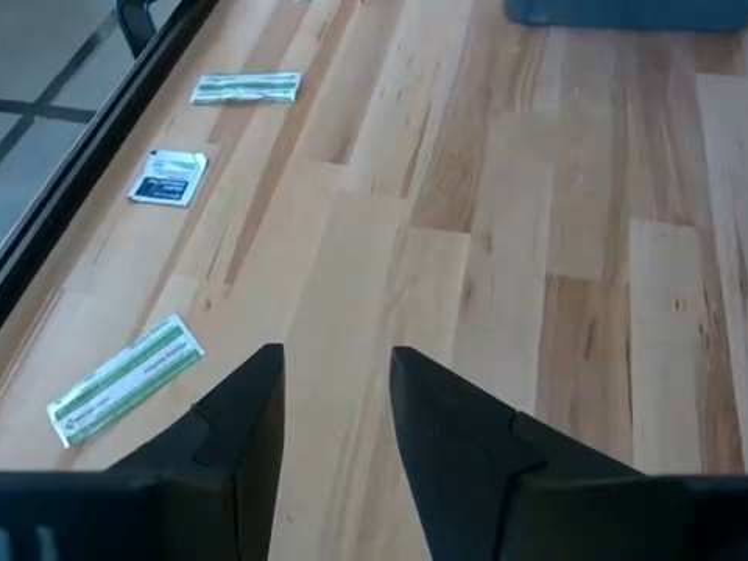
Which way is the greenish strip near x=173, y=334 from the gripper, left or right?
left

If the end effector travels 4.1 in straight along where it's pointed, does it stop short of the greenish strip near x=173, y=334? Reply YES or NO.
YES

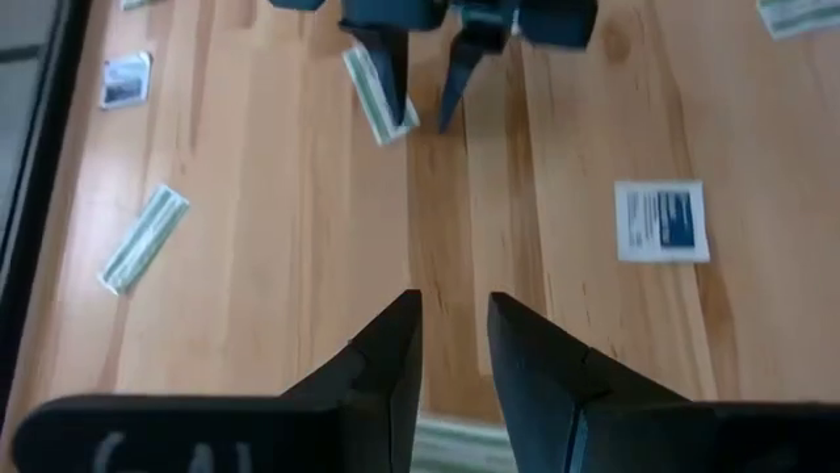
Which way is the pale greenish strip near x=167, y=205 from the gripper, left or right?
left

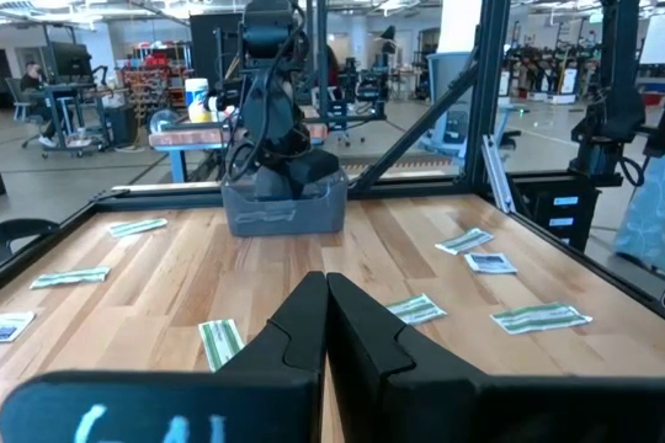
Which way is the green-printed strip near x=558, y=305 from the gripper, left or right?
right

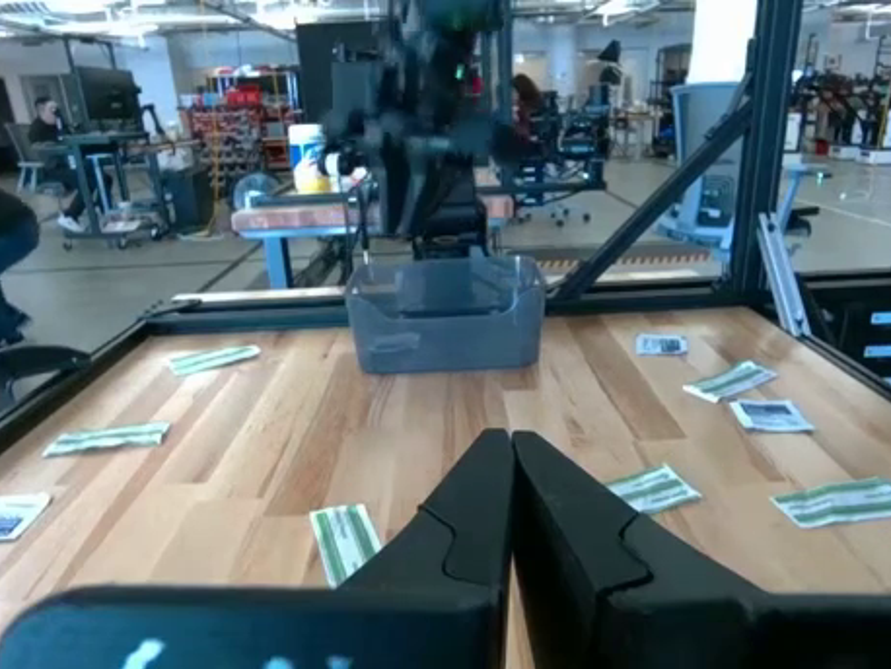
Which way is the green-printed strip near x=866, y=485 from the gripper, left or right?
right

